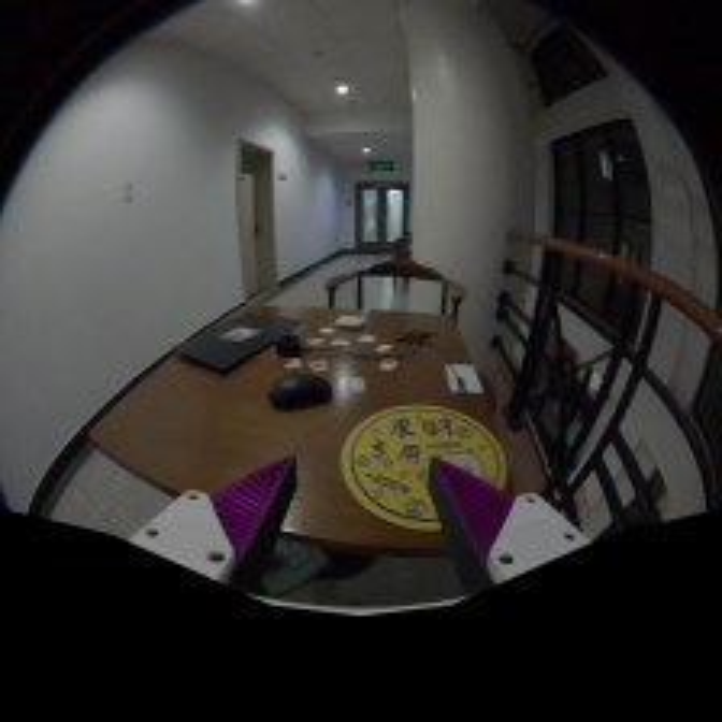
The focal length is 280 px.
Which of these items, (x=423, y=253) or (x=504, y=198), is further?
(x=423, y=253)

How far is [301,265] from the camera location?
4.811 m

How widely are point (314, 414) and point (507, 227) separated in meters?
1.532

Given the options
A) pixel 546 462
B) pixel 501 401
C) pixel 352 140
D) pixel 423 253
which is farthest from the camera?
pixel 352 140

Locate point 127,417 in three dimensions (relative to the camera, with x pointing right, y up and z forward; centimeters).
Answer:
(-44.5, -10.9, 38.3)

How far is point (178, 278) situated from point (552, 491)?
285.1cm

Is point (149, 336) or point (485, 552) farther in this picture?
point (149, 336)

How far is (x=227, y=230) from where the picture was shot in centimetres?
254.6

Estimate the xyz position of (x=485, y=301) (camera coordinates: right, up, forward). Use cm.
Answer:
(74.1, 35.2, 155.7)

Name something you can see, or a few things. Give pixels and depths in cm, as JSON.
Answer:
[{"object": "round yellow mat", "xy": [401, 462], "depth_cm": 34.5}, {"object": "dark laptop", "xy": [233, 343], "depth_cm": 64.1}, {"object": "chair", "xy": [398, 269], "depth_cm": 146.9}, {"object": "dark mouse", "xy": [298, 391], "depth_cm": 44.8}, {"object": "brown round table", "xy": [195, 414], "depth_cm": 41.6}]

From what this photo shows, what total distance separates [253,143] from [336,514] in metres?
3.654

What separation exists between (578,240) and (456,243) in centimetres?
474.7

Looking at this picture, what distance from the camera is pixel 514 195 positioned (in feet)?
4.070

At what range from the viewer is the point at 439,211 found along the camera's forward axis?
1.476 metres

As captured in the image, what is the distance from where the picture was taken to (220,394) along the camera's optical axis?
1.551ft

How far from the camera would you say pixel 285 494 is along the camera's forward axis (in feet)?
0.418

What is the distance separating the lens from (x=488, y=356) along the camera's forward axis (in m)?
1.728

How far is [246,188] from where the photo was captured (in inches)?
115.43
